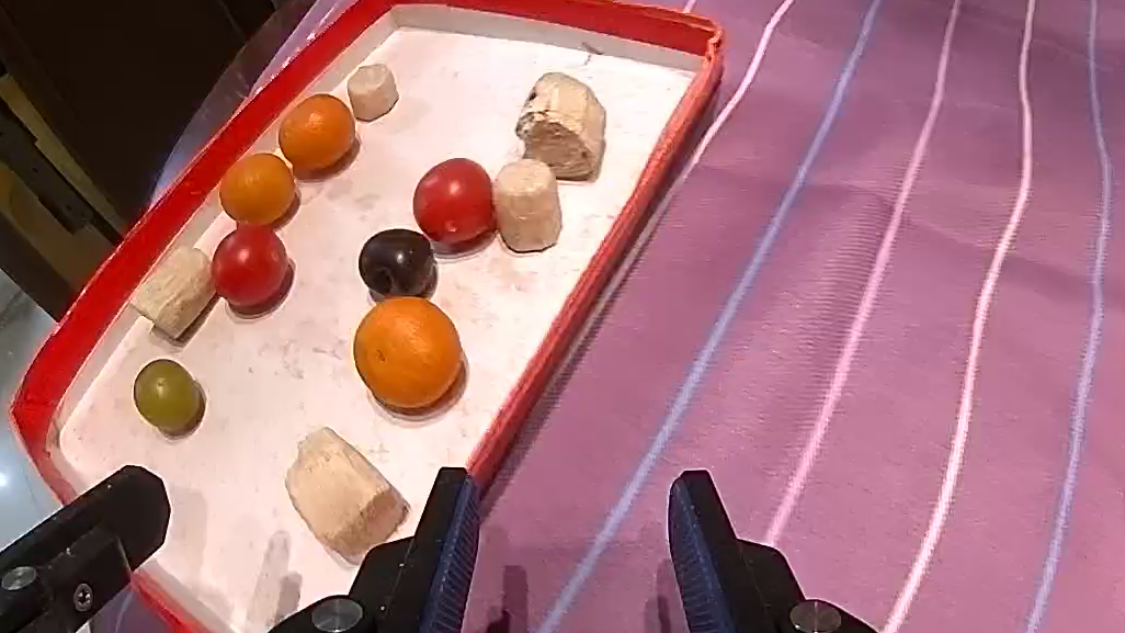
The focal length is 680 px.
I'd like to know which is nearer the camera: the smooth round red tomato at (453, 202) or the red-rimmed white tray.
A. the red-rimmed white tray
B. the smooth round red tomato
Answer: A
Across, is the smooth round red tomato at (453, 202) bigger than 41 millimetres?
A. Yes
B. No
Answer: B
